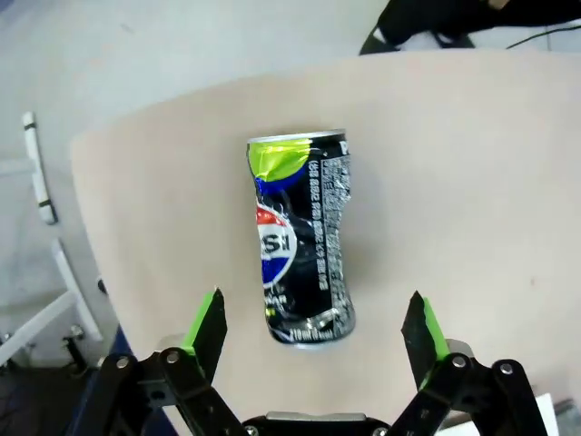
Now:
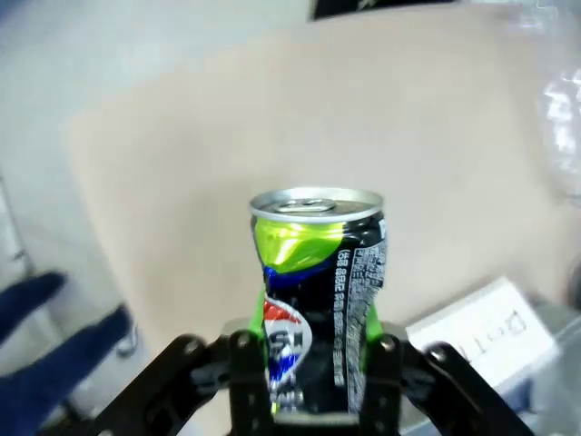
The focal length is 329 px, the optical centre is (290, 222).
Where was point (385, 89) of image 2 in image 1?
[491, 174]
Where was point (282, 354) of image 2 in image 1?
moved
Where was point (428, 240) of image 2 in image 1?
[482, 350]
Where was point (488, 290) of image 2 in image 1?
hidden
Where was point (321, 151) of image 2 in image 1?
[394, 243]
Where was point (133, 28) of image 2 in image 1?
out of view
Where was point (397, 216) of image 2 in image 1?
[459, 325]
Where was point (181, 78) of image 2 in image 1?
[223, 110]
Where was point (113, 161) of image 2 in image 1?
[127, 202]
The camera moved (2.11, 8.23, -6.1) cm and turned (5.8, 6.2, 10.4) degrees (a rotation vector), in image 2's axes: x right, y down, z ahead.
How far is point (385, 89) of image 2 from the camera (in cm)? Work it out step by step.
In image 1: (491, 174)
Lens distortion: too large to triangulate
Estimated depth: about 26.0 cm
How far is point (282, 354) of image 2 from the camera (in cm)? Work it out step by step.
In image 1: it moved, so can't triangulate
Estimated depth: about 11.5 cm
